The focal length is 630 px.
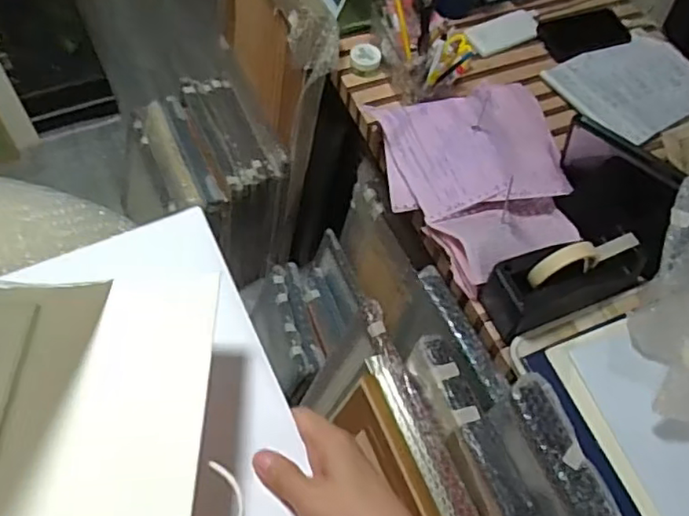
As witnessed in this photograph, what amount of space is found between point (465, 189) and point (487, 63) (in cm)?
33.3

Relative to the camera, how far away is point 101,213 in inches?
22.08

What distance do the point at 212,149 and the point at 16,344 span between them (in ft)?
3.262

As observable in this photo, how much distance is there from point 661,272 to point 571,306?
0.368 feet

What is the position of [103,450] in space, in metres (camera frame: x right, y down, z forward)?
(-0.147, 0.118, 0.388)

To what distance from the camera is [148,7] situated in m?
2.185

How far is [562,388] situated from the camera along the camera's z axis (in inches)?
29.33

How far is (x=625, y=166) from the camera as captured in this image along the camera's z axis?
777 millimetres

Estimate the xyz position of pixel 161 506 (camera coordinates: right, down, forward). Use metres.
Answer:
(-0.104, 0.142, 0.362)

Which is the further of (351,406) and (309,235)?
(309,235)

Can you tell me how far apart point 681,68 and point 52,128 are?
160.1 cm

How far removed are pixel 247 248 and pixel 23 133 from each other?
792 millimetres

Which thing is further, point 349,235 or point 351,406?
point 349,235

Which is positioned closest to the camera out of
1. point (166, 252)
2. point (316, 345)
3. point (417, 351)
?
point (166, 252)

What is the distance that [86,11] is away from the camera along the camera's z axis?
88.55 inches

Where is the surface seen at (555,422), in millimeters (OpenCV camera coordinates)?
(236, 184, 693)

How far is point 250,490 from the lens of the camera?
43.8cm

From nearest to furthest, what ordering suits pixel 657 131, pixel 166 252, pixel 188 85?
1. pixel 166 252
2. pixel 657 131
3. pixel 188 85

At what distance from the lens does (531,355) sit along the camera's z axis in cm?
76.8

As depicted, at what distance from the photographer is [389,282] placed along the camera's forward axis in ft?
3.919

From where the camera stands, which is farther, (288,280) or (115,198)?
(115,198)

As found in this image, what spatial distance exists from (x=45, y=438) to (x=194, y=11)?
2.140 m

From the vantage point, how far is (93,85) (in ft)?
5.930
